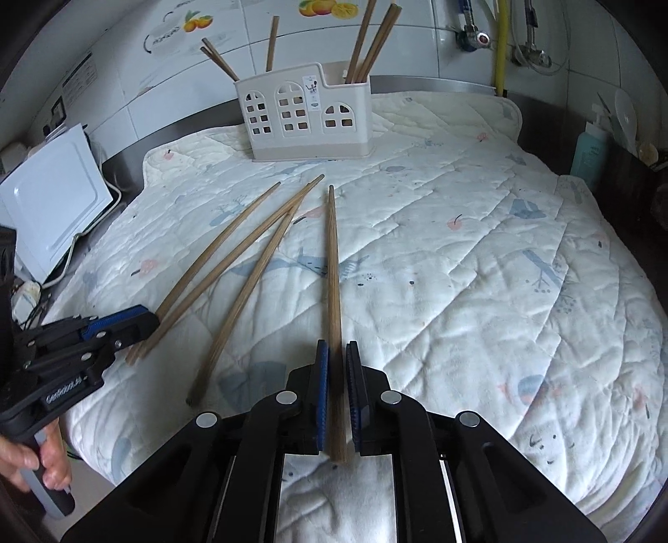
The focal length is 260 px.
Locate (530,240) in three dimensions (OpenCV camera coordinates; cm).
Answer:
(16.6, -3.7, 16.8)

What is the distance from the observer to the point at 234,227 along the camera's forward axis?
229 millimetres

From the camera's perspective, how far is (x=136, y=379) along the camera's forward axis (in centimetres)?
12.9

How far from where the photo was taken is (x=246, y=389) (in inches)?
4.81

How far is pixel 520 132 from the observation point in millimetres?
339

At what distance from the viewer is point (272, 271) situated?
7.10 inches

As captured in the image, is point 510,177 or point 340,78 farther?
point 340,78

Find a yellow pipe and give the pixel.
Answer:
(501, 46)

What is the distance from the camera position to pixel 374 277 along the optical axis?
0.164 meters

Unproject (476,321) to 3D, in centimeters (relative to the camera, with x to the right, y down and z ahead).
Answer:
(8.2, 2.1, 13.0)

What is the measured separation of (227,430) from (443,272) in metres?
0.150

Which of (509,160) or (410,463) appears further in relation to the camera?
(509,160)

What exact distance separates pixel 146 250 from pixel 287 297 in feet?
0.667

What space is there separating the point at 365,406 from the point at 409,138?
0.429 metres

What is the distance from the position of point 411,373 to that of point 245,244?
0.537 ft

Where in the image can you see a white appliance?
[49, 196]

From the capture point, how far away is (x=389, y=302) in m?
0.149

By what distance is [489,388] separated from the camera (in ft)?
0.337

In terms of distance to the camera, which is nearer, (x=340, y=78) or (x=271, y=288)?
(x=271, y=288)
